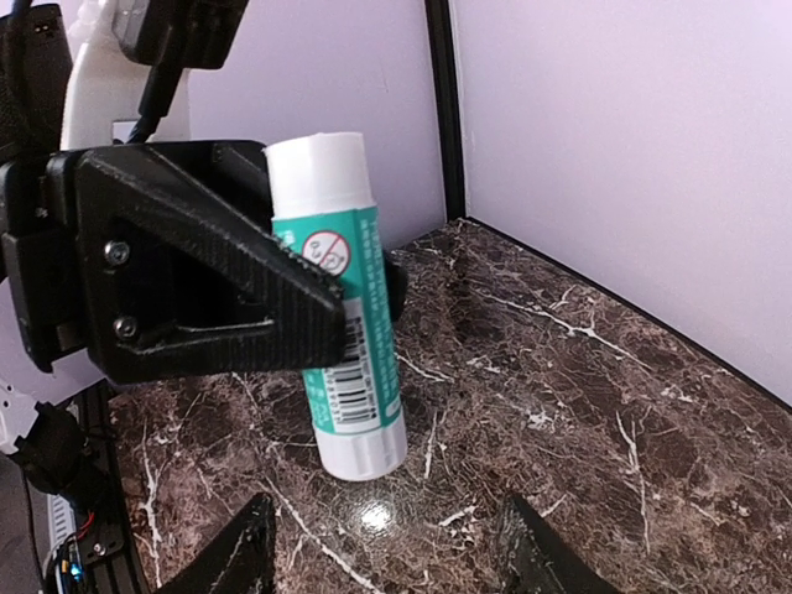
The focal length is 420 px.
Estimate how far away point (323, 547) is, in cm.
36.0
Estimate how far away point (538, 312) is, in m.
0.57
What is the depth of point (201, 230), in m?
0.08
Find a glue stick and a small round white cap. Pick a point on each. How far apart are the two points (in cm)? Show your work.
Glue stick: at (323, 201), depth: about 8.4 cm
Small round white cap: at (319, 170), depth: about 8.3 cm
Offset in the image plane: about 0.6 cm
Depth offset = 8.4 - 8.3 = 0.1 cm
Distance = sqrt(offset in the image plane^2 + depth offset^2) = sqrt(0.6^2 + 0.1^2) = 0.6 cm
